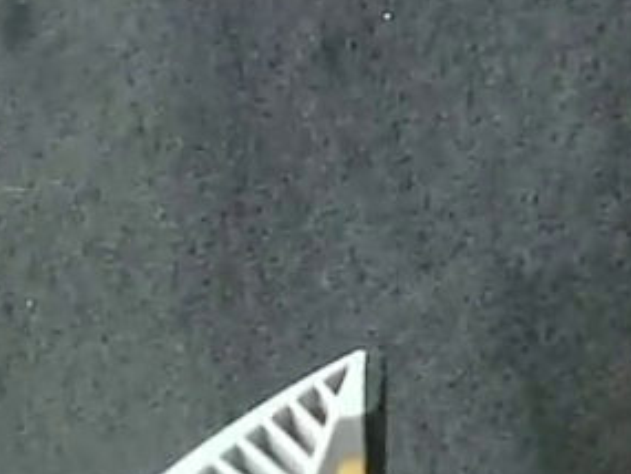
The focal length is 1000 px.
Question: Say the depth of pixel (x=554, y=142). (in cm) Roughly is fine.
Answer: 14 cm, roughly.

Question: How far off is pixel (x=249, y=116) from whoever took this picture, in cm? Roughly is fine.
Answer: 16 cm from the camera.

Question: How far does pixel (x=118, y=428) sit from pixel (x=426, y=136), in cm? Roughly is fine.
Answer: Roughly 7 cm in a straight line.

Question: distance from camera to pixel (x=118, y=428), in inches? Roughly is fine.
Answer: The camera is 7 in from pixel (x=118, y=428).

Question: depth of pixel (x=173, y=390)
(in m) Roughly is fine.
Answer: About 0.17 m from the camera.

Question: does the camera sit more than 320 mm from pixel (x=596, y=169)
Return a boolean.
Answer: false

